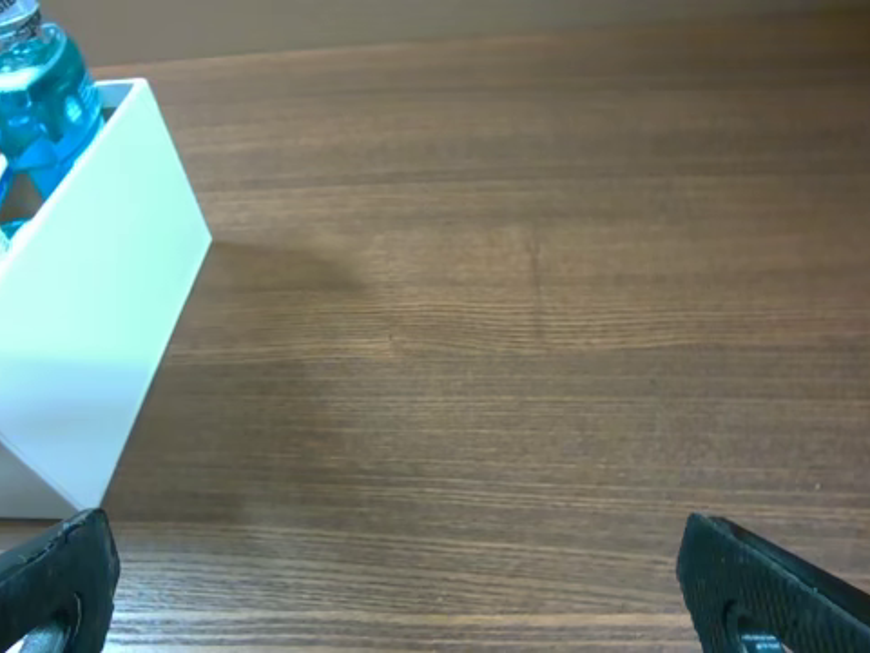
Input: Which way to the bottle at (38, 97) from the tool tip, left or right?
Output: Left for the bottle at (38, 97).
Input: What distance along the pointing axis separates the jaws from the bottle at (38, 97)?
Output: 6.7 in forward.
